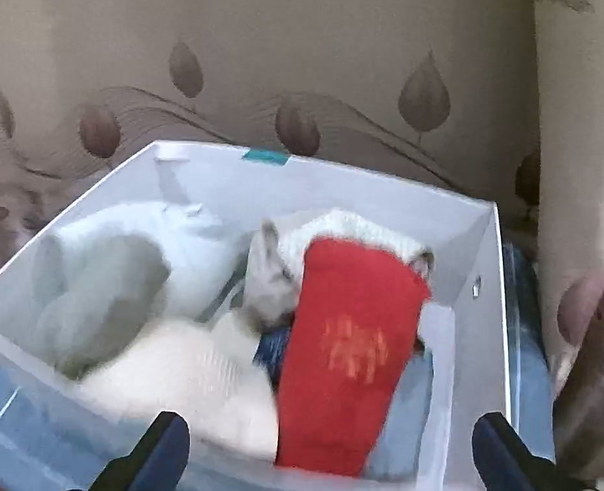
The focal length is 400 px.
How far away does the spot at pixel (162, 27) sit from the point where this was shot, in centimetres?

42.5

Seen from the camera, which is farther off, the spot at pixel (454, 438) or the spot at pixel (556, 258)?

spot at pixel (556, 258)

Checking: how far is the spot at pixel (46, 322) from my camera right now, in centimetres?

19.3

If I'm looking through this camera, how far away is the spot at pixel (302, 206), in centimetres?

33.0

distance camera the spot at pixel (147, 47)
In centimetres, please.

44.8

